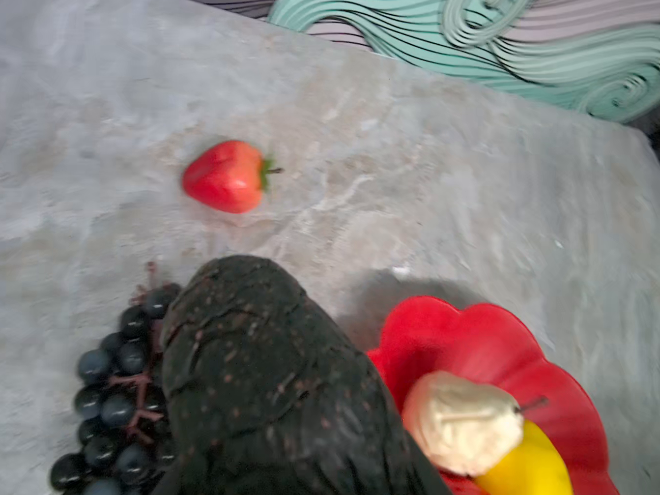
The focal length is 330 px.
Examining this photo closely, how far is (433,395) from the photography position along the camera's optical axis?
0.803ft

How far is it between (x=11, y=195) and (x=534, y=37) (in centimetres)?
65.7

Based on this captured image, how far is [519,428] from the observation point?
224 millimetres

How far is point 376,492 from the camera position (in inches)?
2.49

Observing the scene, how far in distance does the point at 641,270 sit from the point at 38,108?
0.730 m

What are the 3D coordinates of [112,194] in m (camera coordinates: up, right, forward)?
(0.043, -0.190, 0.270)

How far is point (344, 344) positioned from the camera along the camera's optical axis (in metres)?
0.079

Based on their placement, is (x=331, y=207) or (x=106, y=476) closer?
(x=106, y=476)

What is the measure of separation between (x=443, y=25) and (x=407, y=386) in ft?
1.479

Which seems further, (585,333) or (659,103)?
(659,103)

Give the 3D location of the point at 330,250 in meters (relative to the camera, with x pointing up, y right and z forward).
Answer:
(-0.004, -0.002, 0.325)

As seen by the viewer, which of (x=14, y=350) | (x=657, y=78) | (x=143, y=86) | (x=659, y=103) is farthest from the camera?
(x=659, y=103)

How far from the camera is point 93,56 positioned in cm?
31.4

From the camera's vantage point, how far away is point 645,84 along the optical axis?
603 millimetres

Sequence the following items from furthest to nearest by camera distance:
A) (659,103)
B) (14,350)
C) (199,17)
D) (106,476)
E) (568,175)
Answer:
1. (659,103)
2. (568,175)
3. (199,17)
4. (14,350)
5. (106,476)

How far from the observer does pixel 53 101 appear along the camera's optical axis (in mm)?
282

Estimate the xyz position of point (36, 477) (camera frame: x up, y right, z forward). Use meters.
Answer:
(-0.135, -0.184, 0.187)

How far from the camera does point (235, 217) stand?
0.992 feet

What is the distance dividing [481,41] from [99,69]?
0.500m

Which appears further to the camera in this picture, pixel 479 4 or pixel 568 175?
pixel 568 175

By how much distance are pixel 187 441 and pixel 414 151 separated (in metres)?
0.410

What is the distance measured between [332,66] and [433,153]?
167mm

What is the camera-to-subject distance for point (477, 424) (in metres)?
0.225
